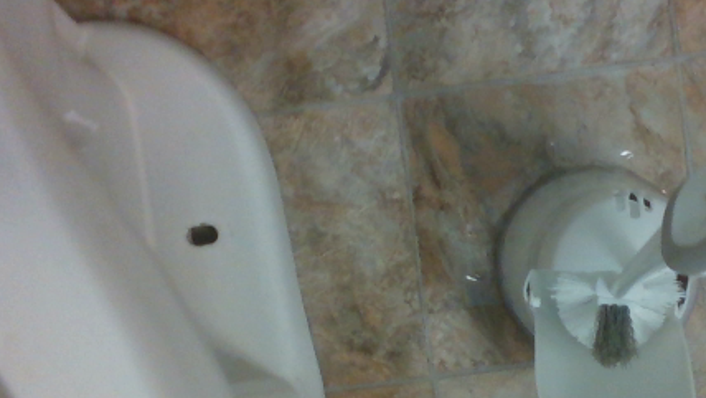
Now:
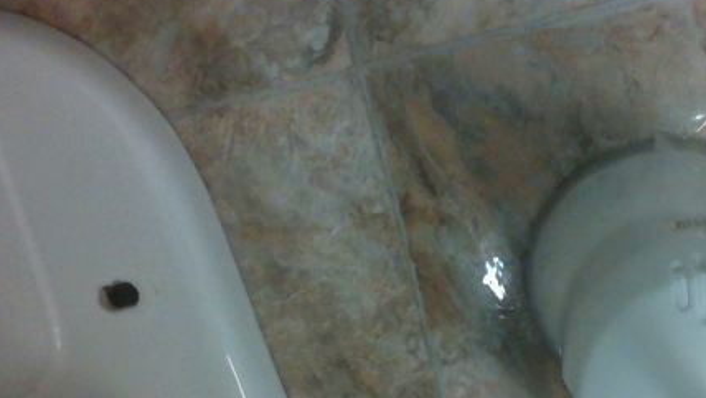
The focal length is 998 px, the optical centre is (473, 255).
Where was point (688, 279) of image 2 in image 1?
[621, 198]
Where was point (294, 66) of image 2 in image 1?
[353, 89]
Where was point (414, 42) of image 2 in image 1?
[438, 82]
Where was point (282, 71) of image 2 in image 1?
[345, 91]
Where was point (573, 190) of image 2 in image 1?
[537, 191]
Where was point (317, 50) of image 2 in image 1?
[370, 80]
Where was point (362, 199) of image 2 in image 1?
[386, 187]
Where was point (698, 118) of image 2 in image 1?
[623, 154]
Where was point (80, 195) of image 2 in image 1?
[186, 159]
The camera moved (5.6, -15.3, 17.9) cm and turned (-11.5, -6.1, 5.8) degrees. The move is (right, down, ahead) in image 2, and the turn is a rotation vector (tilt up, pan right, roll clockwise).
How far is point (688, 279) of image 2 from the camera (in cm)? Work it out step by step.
In image 1: (621, 198)
Lens distortion: small
Without the rotation = (621, 198) rotated by (11.5, 6.1, -5.8) degrees = (722, -33)
Shift in y = -33 − 279 = -312 px
Pixels from centre = -33 − 255 = -288 px
Depth = (focal length × move down − pixels from centre × move ahead) / shift = (998 × (-15.3) − (-288) × 17.9) / (-312) = (-15269.4 − (-5155.2)) / (-312) = -10114.2 / (-312) = 32.4 cm
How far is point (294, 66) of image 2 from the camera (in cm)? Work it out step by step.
In image 1: (353, 89)
Lens distortion: small
Without the rotation = (353, 89) rotated by (11.5, 6.1, -5.8) degrees = (429, -116)
Shift in y = -116 − 66 = -182 px
Pixels from centre = -116 − 255 = -371 px
Depth = (focal length × move down − pixels from centre × move ahead) / shift = (998 × (-15.3) − (-371) × 17.9) / (-182) = (-15269.4 − (-6640.9)) / (-182) = -8628.5 / (-182) = 47.4 cm
